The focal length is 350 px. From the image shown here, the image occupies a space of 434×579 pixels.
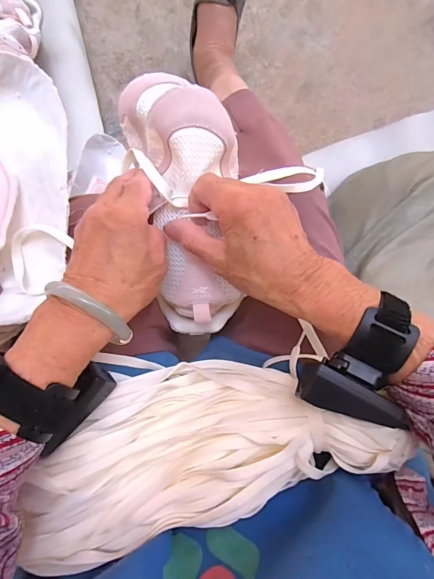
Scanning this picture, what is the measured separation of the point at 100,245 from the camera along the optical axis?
0.232 meters

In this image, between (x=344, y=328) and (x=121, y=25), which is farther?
(x=121, y=25)

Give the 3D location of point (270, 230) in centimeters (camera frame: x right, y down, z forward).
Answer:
(3.7, -4.1, 24.2)

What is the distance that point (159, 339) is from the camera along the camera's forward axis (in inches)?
13.74

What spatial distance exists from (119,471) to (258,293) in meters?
0.163

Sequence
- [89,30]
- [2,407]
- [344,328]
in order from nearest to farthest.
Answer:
1. [2,407]
2. [344,328]
3. [89,30]

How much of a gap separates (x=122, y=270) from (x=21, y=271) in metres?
0.141

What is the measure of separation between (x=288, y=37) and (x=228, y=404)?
72.5 centimetres

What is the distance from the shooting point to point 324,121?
706 millimetres

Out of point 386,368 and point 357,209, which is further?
point 357,209

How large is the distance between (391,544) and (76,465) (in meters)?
0.210

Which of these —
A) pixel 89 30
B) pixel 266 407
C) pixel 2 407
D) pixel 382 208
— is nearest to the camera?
pixel 2 407

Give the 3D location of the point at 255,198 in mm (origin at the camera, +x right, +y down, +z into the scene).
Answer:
(27, -63, 242)

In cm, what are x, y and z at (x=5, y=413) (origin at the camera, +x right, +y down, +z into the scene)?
(-11.9, 7.0, 19.7)

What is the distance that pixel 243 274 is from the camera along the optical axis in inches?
9.78

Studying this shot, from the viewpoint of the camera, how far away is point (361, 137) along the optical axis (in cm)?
72.3

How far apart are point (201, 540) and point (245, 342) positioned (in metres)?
0.176

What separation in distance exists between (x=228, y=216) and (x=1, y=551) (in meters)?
0.261

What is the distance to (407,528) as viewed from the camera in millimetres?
211

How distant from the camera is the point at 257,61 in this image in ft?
2.238

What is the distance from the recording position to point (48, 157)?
0.931 feet

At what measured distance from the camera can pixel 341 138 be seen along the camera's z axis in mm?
718

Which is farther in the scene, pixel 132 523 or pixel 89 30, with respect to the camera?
pixel 89 30
